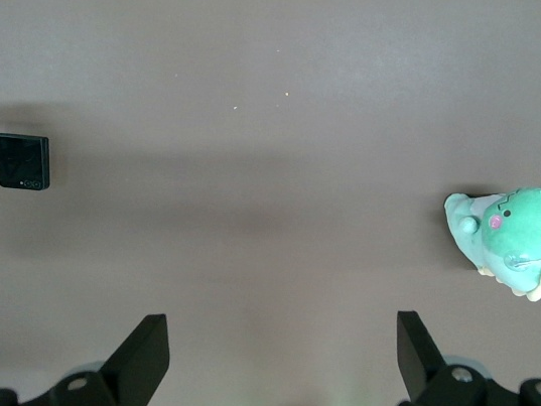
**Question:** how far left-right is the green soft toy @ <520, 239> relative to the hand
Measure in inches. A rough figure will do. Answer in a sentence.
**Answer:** For the fingers to line up with the green soft toy @ <520, 239>, the hand should shift 10 inches to the right.

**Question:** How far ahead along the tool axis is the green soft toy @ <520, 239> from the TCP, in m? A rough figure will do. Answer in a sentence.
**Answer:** The approach-axis offset between the TCP and the green soft toy @ <520, 239> is 0.27 meters.

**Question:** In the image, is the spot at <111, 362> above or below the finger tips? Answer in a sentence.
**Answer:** The spot at <111, 362> appears below the finger tips in the image.

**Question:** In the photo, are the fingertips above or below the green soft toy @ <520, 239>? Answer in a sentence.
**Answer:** In the photo, the fingertips are below the green soft toy @ <520, 239>.

